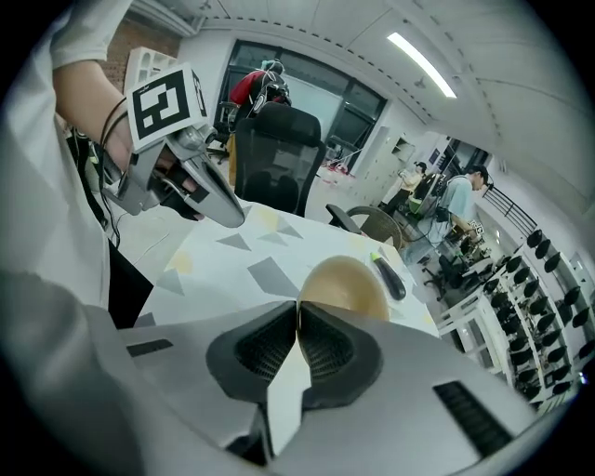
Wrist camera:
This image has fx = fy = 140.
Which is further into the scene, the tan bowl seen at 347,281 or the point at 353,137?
the point at 353,137
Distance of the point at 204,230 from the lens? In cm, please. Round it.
29 cm
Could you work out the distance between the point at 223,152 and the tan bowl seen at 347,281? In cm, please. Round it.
363 cm
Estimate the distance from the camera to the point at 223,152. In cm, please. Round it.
271 cm
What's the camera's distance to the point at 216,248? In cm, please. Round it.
27 cm
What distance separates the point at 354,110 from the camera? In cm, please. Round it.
254 cm
